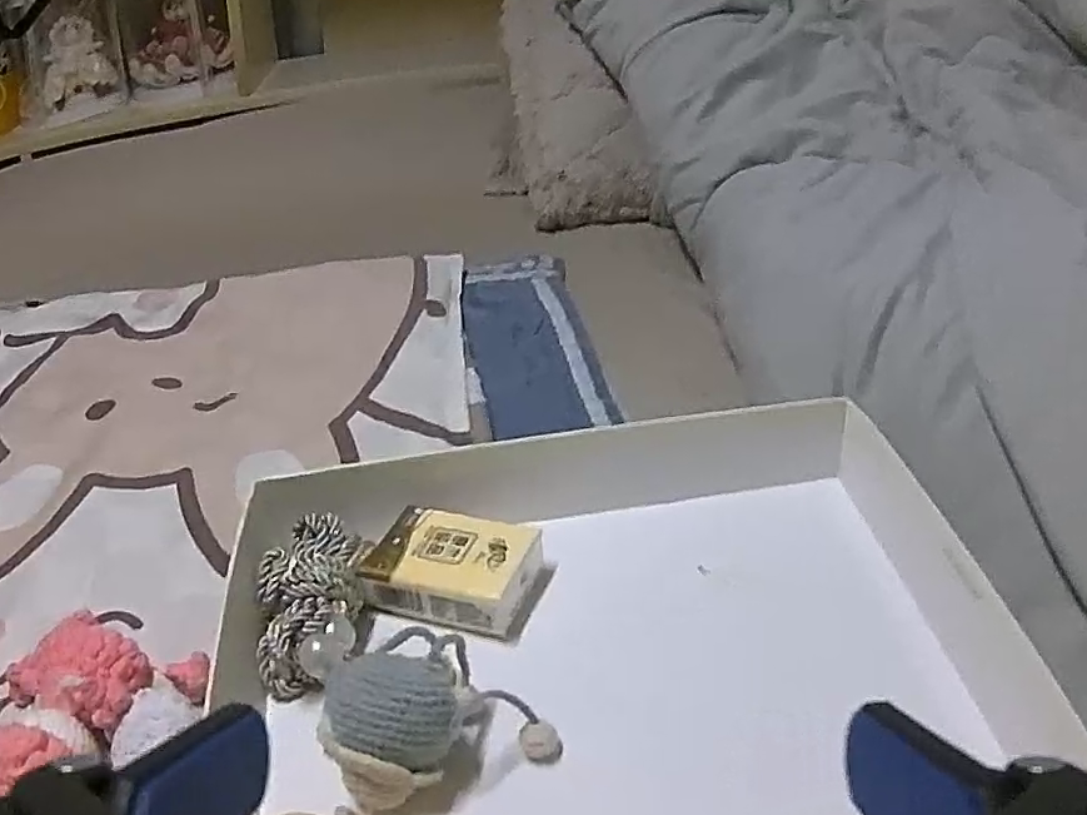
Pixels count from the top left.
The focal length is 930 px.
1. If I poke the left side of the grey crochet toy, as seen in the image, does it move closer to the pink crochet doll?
no
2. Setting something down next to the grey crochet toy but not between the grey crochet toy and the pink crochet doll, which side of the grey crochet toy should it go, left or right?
right
